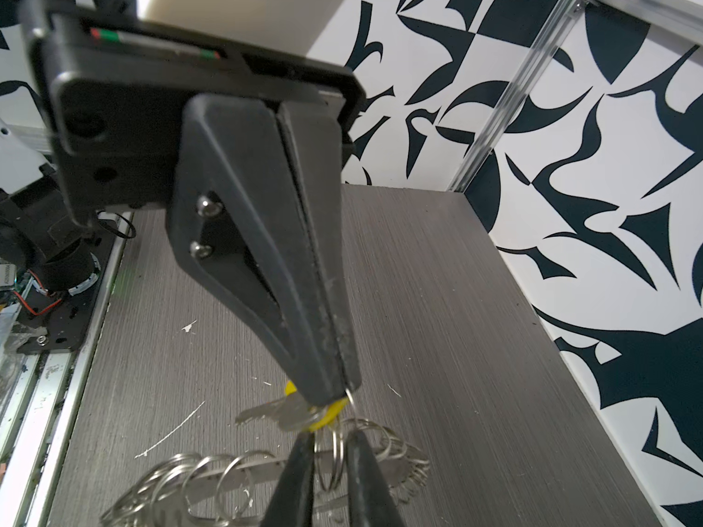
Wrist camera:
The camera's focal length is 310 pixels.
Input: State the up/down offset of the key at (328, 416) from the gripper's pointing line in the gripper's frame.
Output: Up: 0.009 m
